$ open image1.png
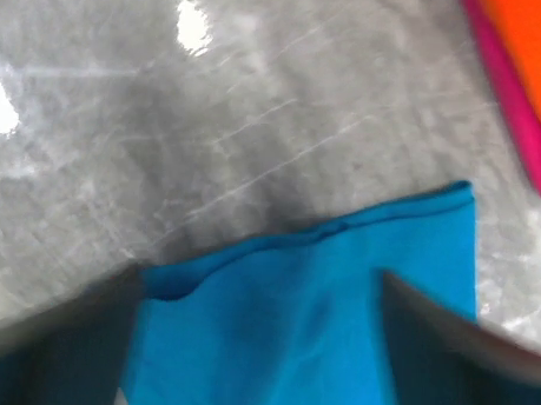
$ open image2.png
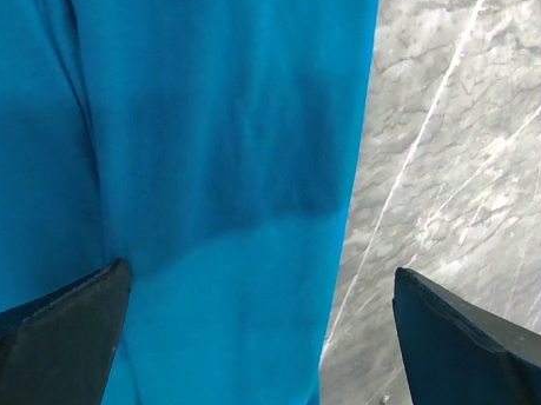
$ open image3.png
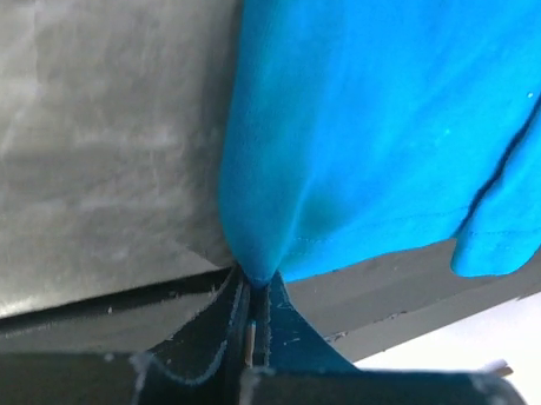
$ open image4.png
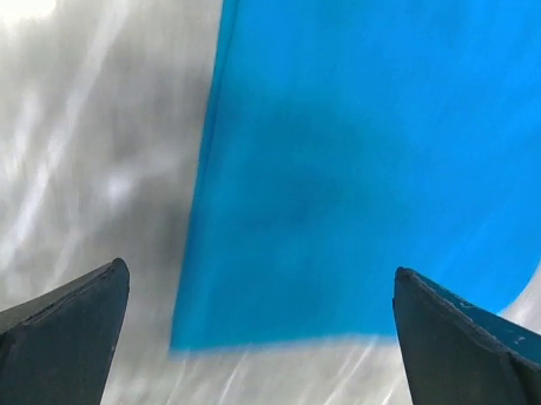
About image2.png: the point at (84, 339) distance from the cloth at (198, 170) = 61 mm.
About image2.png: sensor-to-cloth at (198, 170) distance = 149 mm.
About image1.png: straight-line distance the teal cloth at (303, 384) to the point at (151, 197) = 130 mm.
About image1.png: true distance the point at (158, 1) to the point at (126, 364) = 122 mm.
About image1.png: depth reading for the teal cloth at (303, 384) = 242 mm.
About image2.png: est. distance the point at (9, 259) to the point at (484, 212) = 233 mm.
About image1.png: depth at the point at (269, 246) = 209 mm.
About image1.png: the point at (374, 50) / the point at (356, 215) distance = 74 mm.
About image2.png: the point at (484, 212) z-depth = 258 mm.
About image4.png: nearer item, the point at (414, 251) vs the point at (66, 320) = The point at (66, 320).
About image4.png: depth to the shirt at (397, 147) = 237 mm.
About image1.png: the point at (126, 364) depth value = 125 mm.
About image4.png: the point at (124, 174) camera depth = 187 mm.
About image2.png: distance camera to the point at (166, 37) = 129 mm.
